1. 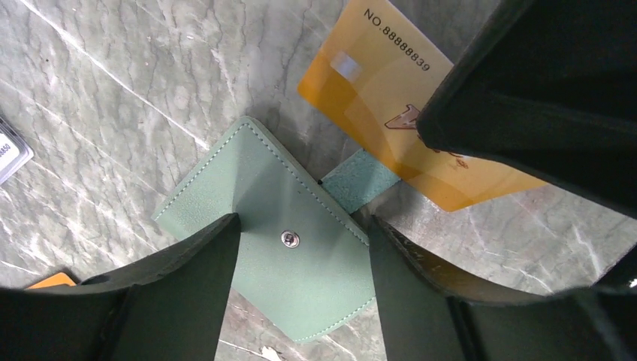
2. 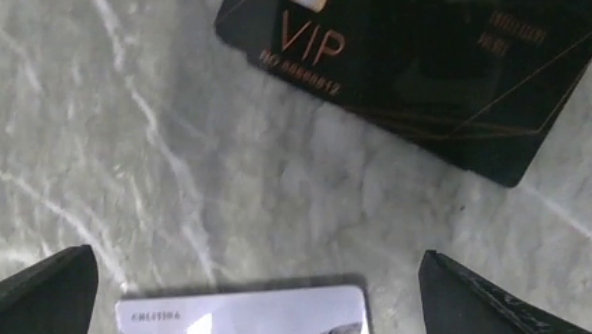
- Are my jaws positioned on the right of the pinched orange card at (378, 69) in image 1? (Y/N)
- N
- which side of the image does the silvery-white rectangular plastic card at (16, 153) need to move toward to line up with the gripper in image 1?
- right
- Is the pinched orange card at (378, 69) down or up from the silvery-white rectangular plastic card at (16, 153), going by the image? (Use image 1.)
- up
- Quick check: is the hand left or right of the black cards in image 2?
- left
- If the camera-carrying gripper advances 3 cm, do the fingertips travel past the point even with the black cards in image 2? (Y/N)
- N
